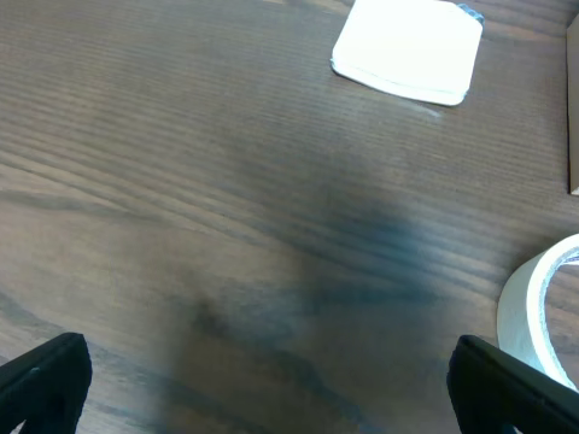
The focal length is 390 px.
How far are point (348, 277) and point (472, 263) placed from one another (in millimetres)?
61

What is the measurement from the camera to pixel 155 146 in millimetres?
216

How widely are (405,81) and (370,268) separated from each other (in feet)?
0.374

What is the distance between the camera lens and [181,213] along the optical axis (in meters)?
0.198

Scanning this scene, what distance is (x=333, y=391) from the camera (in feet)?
0.541

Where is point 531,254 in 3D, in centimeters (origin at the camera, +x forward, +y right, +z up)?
(19.6, 11.7, -1.8)

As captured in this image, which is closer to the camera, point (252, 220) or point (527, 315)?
point (527, 315)

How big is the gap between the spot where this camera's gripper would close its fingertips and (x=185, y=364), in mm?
87

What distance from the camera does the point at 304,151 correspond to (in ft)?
0.715

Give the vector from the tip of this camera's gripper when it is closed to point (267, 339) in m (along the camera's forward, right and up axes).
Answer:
(0.078, -0.003, -0.020)

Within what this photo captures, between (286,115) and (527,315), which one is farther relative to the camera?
(286,115)

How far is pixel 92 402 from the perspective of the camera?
0.158m

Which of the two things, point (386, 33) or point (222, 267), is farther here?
point (386, 33)

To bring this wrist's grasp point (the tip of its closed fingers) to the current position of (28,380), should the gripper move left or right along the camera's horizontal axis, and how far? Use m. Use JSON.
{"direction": "left", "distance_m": 0.042}

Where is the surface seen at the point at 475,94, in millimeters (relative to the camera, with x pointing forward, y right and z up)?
(240, 111, 73)

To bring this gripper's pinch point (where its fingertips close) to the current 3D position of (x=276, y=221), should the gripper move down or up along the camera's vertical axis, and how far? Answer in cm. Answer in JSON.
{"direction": "up", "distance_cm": 3.2}

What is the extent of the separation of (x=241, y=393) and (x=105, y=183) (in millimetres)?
128

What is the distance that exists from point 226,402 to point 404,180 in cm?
14.0

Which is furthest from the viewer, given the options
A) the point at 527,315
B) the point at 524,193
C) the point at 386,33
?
the point at 386,33

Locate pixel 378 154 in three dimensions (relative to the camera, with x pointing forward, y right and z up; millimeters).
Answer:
(219, 48, 34)

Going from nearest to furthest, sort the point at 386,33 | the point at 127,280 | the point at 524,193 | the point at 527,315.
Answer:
the point at 527,315 < the point at 127,280 < the point at 524,193 < the point at 386,33

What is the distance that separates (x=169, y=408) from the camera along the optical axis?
0.159 metres

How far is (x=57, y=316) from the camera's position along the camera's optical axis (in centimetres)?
17.3

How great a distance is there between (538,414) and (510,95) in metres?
0.223

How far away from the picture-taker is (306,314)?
0.586 feet

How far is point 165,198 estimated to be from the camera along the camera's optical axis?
202mm

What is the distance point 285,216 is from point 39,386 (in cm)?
13.9
